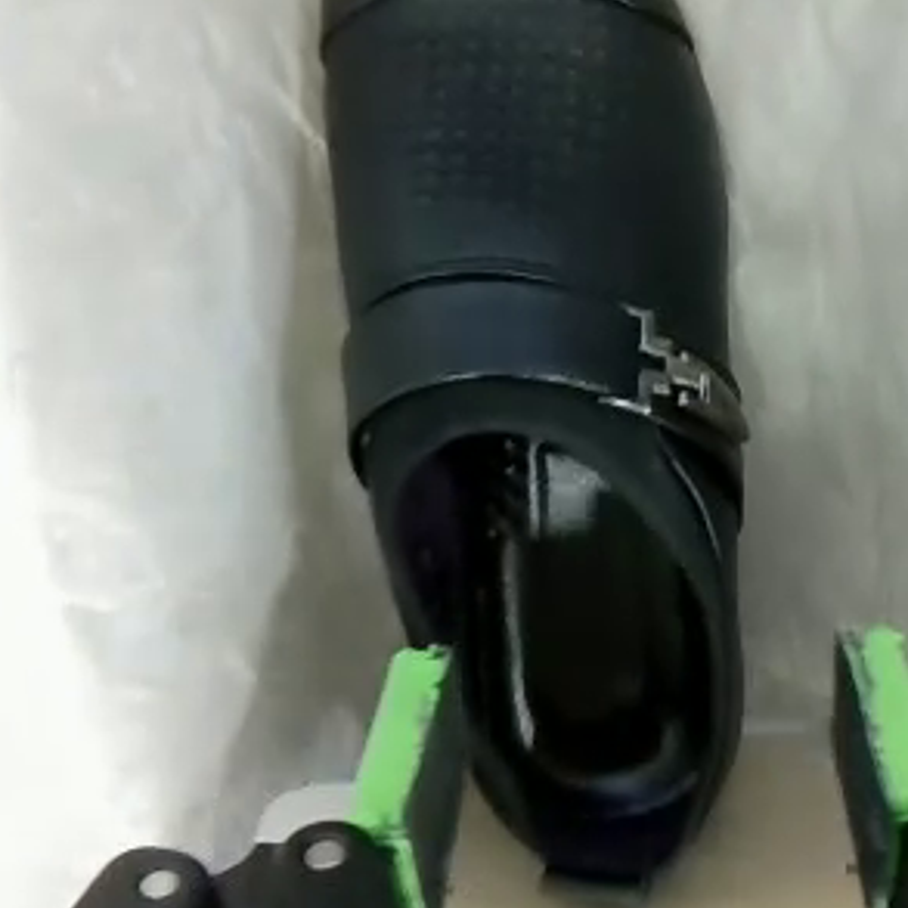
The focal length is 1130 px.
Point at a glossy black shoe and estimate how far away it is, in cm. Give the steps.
Position in the image: (522, 134)
Endpoints: (351, 329), (724, 298)
Span in pixels = sqrt((724 - 351)^2 + (329 - 298)^2) = 374 px
Actual span: about 7.5 cm
Depth = focal length * actual span / span in pixels = 1130 * 7.5 / 374 = 22.7 cm
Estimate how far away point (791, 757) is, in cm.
27.8
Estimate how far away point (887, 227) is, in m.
0.26
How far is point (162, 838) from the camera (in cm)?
22.2
